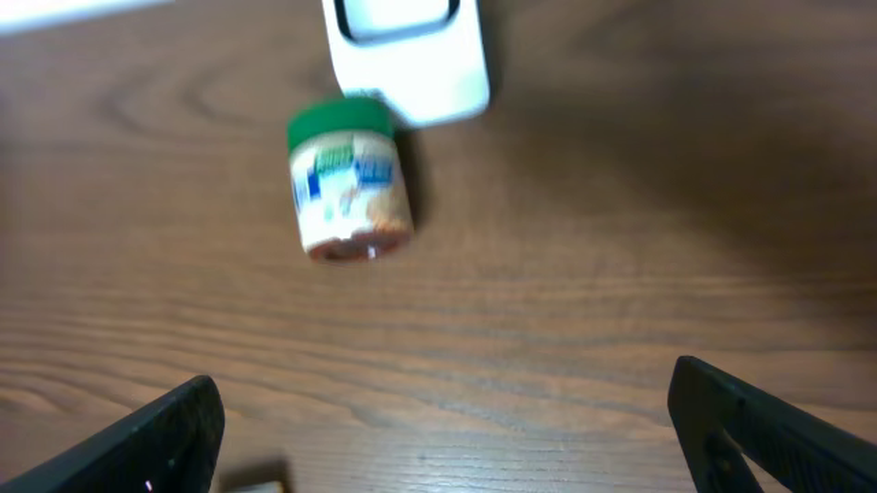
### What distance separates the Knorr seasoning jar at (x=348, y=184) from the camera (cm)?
24.6 cm

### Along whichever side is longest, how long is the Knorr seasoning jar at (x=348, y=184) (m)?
0.097 m

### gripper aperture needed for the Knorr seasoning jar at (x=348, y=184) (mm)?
63 mm

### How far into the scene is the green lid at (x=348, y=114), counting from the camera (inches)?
10.2 in

